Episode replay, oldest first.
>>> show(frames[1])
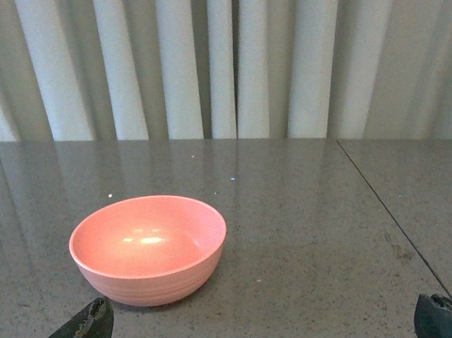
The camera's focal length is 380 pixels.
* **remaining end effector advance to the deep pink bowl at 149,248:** 24.8 cm.
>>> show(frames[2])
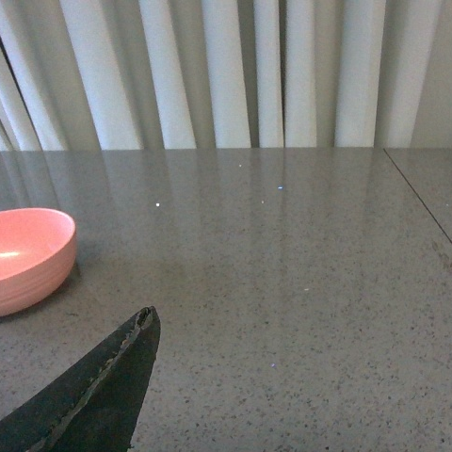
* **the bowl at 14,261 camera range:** 37.3 cm.
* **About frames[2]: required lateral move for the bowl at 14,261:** Left.
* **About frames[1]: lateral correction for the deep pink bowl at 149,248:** Left 8.4 cm.
